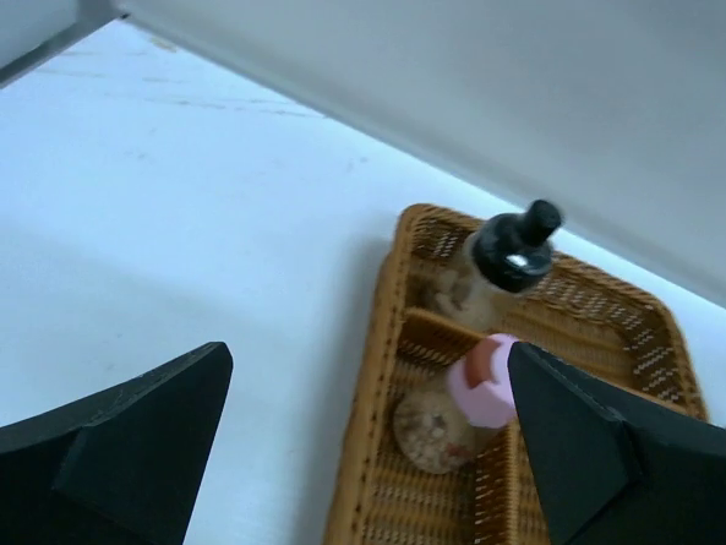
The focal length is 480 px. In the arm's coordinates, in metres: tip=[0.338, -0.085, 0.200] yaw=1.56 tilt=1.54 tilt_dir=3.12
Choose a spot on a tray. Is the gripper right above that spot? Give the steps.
Tray: pixel (404, 526)
Spot straight below the gripper: (254, 506)
Gap right in the picture ≈ 0.096 m
Gap up in the picture ≈ -0.005 m
Picture right, in the arm's axes = (cos(yaw), sin(yaw)) = (cos(1.56), sin(1.56)) = (0.011, 1.000)
Picture up, in the arm's axes = (-sin(yaw), cos(yaw)) = (-1.000, 0.011)
Move = gap right * picture right + gap up * picture up = 0.096 * (0.011, 1.000) + (-0.005) * (-1.000, 0.011) = (0.006, 0.096) m
Goal = tip + move = (0.338, -0.085) + (0.006, 0.096) = (0.344, 0.011) m
Distance to move = sqrt(0.006^2 + 0.096^2) = 0.096 m
Lined up (within 0.02 m)? 0.096 >= 0.02, so no
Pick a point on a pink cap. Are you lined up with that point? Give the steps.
Pink cap: pixel (480, 385)
Spot straight below the gripper: (254, 506)
Gap right in the picture ≈ 0.097 m
Gap up in the picture ≈ 0.047 m
Picture right, in the arm's axes = (cos(yaw), sin(yaw)) = (cos(1.56), sin(1.56)) = (0.011, 1.000)
Picture up, in the arm's axes = (-sin(yaw), cos(yaw)) = (-1.000, 0.011)
Move = gap right * picture right + gap up * picture up = 0.097 * (0.011, 1.000) + 0.047 * (-1.000, 0.011) = (-0.046, 0.098) m
Goal = tip + move = (0.338, -0.085) + (-0.046, 0.098) = (0.292, 0.013) m
Distance to move = sqrt((-0.046)^2 + 0.098^2) = 0.108 m
Lined up (within 0.02 m)? 0.108 >= 0.02, so no
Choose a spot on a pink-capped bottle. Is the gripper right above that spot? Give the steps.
Pink-capped bottle: pixel (447, 419)
Spot straight below the gripper: (254, 506)
Gap right in the picture ≈ 0.100 m
Gap up in the picture ≈ 0.044 m
Picture right, in the arm's axes = (cos(yaw), sin(yaw)) = (cos(1.56), sin(1.56)) = (0.011, 1.000)
Picture up, in the arm's axes = (-sin(yaw), cos(yaw)) = (-1.000, 0.011)
Move = gap right * picture right + gap up * picture up = 0.100 * (0.011, 1.000) + 0.044 * (-1.000, 0.011) = (-0.043, 0.100) m
Goal = tip + move = (0.338, -0.085) + (-0.043, 0.100) = (0.295, 0.015) m
Distance to move = sqrt((-0.043)^2 + 0.100^2) = 0.109 m
Lined up (within 0.02 m)? 0.109 >= 0.02, so no
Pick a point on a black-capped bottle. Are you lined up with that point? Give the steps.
Black-capped bottle: pixel (505, 257)
Spot straight below the gripper: (254, 506)
Gap right in the picture ≈ 0.127 m
Gap up in the picture ≈ 0.148 m
Picture right, in the arm's axes = (cos(yaw), sin(yaw)) = (cos(1.56), sin(1.56)) = (0.011, 1.000)
Picture up, in the arm's axes = (-sin(yaw), cos(yaw)) = (-1.000, 0.011)
Move = gap right * picture right + gap up * picture up = 0.127 * (0.011, 1.000) + 0.148 * (-1.000, 0.011) = (-0.147, 0.129) m
Goal = tip + move = (0.338, -0.085) + (-0.147, 0.129) = (0.191, 0.044) m
Distance to move = sqrt((-0.147)^2 + 0.129^2) = 0.196 m
Lined up (within 0.02 m)? 0.196 >= 0.02, so no
